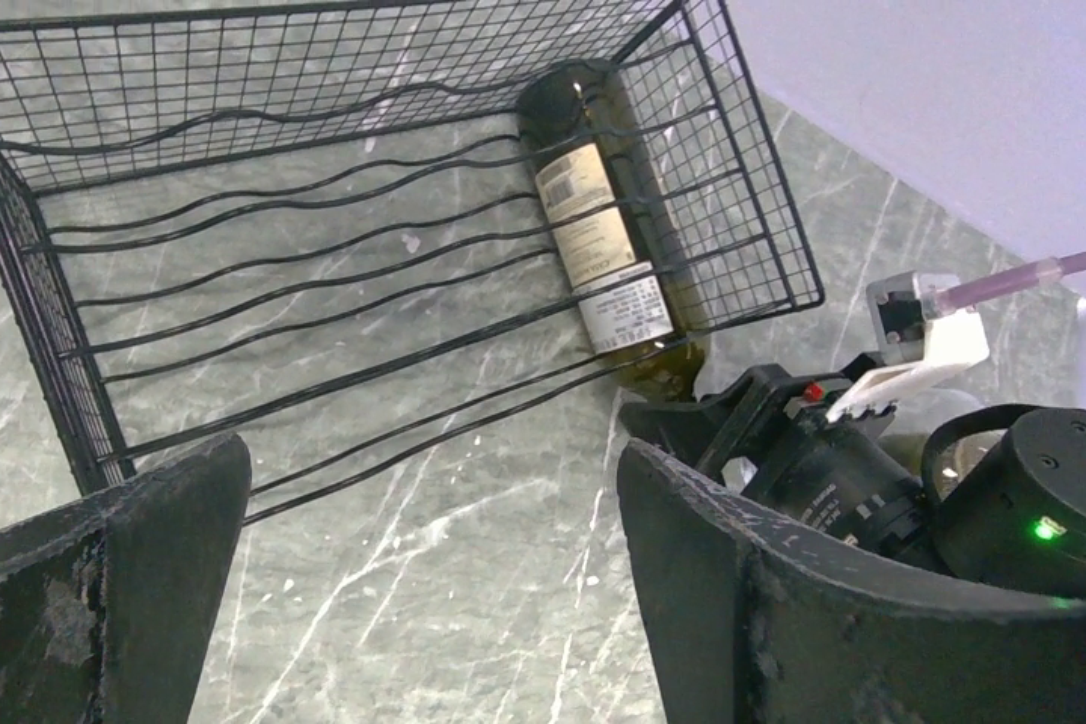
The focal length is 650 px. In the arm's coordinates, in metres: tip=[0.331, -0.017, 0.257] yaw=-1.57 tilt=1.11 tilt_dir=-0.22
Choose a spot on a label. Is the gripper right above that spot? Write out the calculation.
Label: pixel (626, 312)
Spot straight below the gripper: (271, 465)
Offset right in the picture ≈ 0.195 m
Offset up in the picture ≈ 0.096 m
Picture right, in the arm's axes = (cos(yaw), sin(yaw)) = (cos(-1.57), sin(-1.57)) = (0.001, -1.000)
Picture up, in the arm's axes = (-sin(yaw), cos(yaw)) = (1.000, 0.001)
Move = offset right × picture right + offset up × picture up = 0.195 × (0.001, -1.000) + 0.096 × (1.000, 0.001) = (0.096, -0.195) m
New position = tip + move = (0.331, -0.017) + (0.096, -0.195) = (0.427, -0.212) m
Length of the move = √(0.096² + (-0.195)²) = 0.217 m
Lined up (within 0.02 m)? 0.217 ≥ 0.02, so no
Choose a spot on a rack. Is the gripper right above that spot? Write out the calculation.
Rack: pixel (249, 177)
Spot straight below the gripper: (271, 465)
Offset right in the picture ≈ -0.025 m
Offset up in the picture ≈ 0.171 m
Picture right, in the arm's axes = (cos(yaw), sin(yaw)) = (cos(-1.57), sin(-1.57)) = (0.001, -1.000)
Picture up, in the arm's axes = (-sin(yaw), cos(yaw)) = (1.000, 0.001)
Move = offset right × picture right + offset up × picture up = -0.025 × (0.001, -1.000) + 0.171 × (1.000, 0.001) = (0.171, 0.025) m
New position = tip + move = (0.331, -0.017) + (0.171, 0.025) = (0.502, 0.008) m
Length of the move = √(0.171² + 0.025²) = 0.173 m
Lined up (within 0.02 m)? 0.173 ≥ 0.02, so no
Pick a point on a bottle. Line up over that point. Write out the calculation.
Bottle: pixel (595, 172)
Spot straight below the gripper: (271, 465)
Offset right in the picture ≈ 0.168 m
Offset up in the picture ≈ 0.179 m
Picture right, in the arm's axes = (cos(yaw), sin(yaw)) = (cos(-1.57), sin(-1.57)) = (0.001, -1.000)
Picture up, in the arm's axes = (-sin(yaw), cos(yaw)) = (1.000, 0.001)
Move = offset right × picture right + offset up × picture up = 0.168 × (0.001, -1.000) + 0.179 × (1.000, 0.001) = (0.179, -0.168) m
New position = tip + move = (0.331, -0.017) + (0.179, -0.168) = (0.510, -0.185) m
Length of the move = √(0.179² + (-0.168)²) = 0.245 m
Lined up before moving (within 0.02 m)? 0.245 ≥ 0.02, so no
